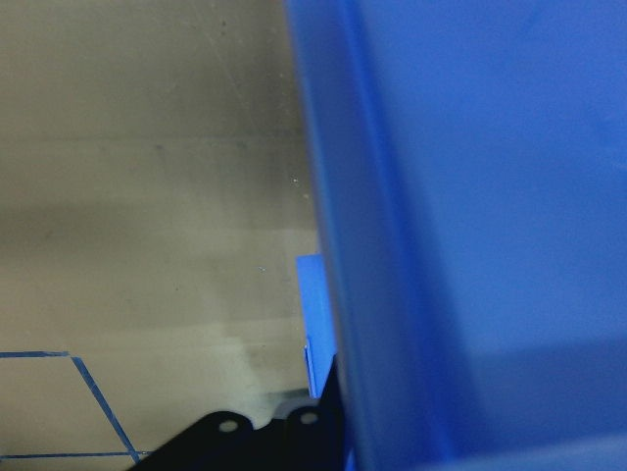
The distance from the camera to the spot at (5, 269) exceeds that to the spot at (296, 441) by 27.6 centimeters.
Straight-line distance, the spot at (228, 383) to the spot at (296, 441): 42.8 centimeters.
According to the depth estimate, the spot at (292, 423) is 10.9 centimeters from the camera.
